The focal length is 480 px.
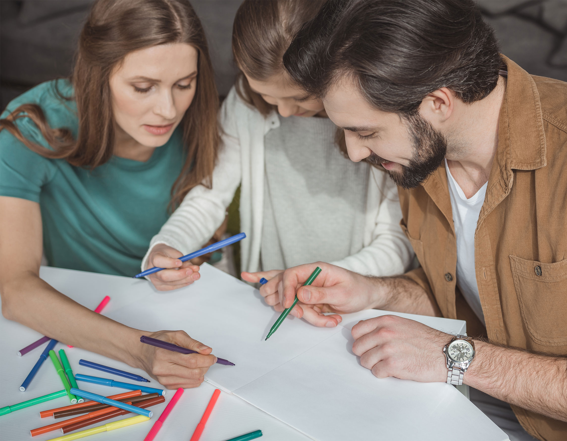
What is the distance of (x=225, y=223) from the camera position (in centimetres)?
196

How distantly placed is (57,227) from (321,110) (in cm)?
98

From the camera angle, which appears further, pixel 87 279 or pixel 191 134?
pixel 191 134

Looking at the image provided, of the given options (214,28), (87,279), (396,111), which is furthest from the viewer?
(214,28)

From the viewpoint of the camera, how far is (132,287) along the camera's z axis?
1.21 meters

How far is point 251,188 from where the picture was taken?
5.60 feet

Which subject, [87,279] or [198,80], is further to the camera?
[198,80]

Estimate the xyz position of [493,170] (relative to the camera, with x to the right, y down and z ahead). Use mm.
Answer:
(448, -107, 1022)

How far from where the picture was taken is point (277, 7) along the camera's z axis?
1235 mm

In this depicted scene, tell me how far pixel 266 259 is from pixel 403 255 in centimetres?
53

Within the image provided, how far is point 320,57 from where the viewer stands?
978 millimetres

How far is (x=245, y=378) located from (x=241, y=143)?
965mm

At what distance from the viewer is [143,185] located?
5.53 feet

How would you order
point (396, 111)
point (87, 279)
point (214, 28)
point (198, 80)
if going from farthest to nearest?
point (214, 28) → point (198, 80) → point (87, 279) → point (396, 111)

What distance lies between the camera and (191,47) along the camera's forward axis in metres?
1.39

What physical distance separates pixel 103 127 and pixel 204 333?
0.77 meters

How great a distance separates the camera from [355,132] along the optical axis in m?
1.07

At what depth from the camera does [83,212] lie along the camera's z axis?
1.63 meters

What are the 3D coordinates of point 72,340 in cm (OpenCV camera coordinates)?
(-44, 25, 101)

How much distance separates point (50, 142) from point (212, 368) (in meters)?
0.90

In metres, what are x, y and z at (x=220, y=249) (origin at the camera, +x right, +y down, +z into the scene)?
(-0.25, 0.12, 1.92)

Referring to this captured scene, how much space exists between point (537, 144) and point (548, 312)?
1.14ft

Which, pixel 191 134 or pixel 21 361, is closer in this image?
pixel 21 361
